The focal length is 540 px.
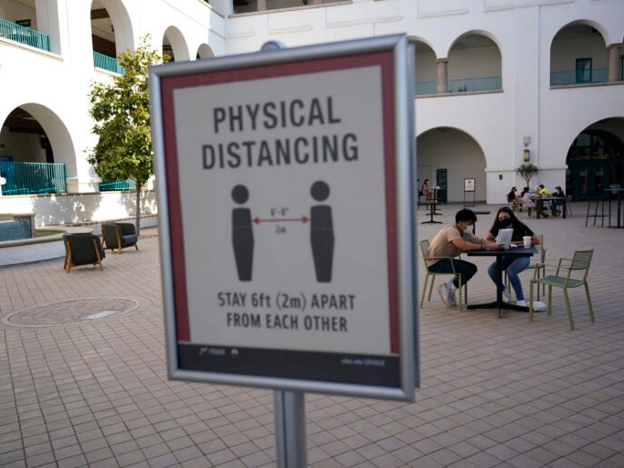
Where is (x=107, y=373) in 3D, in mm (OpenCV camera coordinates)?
(-1948, 1326, 5131)

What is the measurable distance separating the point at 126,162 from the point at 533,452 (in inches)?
589

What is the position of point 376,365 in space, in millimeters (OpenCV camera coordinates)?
(179, 362, 1487)

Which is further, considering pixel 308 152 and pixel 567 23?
pixel 567 23

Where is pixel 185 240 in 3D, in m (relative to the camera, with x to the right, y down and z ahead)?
(-0.39, 0.02, 1.64)

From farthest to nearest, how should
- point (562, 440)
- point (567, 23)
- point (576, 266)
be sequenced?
point (567, 23) > point (576, 266) > point (562, 440)

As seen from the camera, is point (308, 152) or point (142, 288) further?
point (142, 288)

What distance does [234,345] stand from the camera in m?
1.64

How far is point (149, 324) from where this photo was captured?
270 inches

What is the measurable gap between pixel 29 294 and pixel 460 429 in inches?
313

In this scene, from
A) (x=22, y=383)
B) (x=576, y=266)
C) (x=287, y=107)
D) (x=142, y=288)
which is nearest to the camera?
(x=287, y=107)

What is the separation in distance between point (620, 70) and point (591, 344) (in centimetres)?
2610

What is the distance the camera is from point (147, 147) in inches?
649

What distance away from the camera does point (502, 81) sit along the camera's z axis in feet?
86.5

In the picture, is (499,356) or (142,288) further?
(142,288)

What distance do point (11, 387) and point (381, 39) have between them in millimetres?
4910

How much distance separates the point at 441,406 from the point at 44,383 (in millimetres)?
3531

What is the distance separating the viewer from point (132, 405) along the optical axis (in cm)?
436

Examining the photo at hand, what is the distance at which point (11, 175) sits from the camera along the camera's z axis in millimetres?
15929

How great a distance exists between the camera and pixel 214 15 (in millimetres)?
27770

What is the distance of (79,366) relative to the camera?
535 cm

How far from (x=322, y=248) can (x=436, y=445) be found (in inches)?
99.6

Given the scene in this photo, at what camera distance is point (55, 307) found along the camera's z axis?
8066 millimetres
